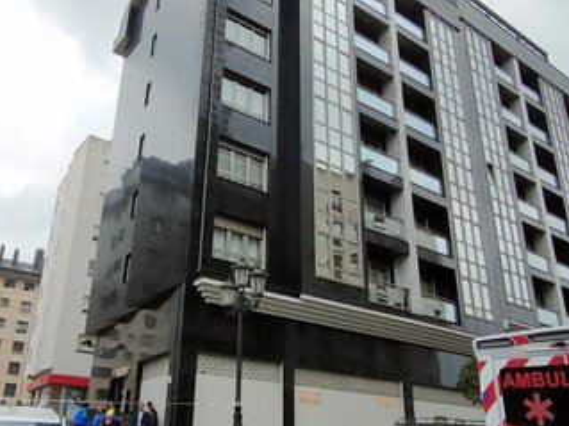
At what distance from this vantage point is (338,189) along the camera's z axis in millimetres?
21354

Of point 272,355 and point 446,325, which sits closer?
point 272,355

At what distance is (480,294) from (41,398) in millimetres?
34229

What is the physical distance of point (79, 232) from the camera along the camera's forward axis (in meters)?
44.6

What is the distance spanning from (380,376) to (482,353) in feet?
46.5

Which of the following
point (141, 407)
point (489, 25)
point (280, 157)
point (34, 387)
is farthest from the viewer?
point (34, 387)

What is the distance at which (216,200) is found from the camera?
17612 mm

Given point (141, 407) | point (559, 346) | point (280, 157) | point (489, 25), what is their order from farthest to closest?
point (489, 25), point (280, 157), point (141, 407), point (559, 346)

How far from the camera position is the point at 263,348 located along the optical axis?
1711cm

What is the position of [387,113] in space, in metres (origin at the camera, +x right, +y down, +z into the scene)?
(4.57, -4.59, 25.56)

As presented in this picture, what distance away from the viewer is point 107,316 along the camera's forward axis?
2144cm

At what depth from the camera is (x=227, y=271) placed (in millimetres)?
17121

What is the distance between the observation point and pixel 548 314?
30391 millimetres

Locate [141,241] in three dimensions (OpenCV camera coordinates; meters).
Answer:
(-5.42, 1.06, 19.45)

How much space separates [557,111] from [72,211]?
1542 inches

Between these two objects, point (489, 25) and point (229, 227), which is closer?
point (229, 227)

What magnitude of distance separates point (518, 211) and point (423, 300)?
11850mm

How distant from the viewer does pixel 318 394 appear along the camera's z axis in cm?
1827

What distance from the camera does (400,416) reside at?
20.7m

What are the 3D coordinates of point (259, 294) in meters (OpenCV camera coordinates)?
(-0.68, 2.03, 13.21)

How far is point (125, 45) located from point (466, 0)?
74.4 ft

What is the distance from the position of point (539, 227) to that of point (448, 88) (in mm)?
9830
